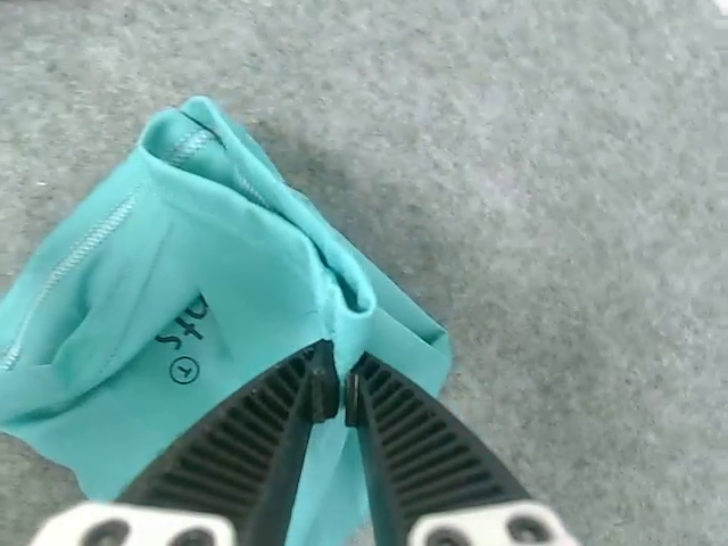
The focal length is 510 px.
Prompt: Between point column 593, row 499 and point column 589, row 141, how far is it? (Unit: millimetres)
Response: Just about 176 millimetres.

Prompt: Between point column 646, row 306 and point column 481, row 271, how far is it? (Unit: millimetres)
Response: Just about 89 millimetres.

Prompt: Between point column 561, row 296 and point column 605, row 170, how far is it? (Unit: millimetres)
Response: Just about 68 millimetres.

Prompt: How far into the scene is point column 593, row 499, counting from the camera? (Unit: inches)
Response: About 10 inches.

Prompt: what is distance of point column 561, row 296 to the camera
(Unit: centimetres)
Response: About 25 centimetres.

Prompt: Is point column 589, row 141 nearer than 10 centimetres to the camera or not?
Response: No

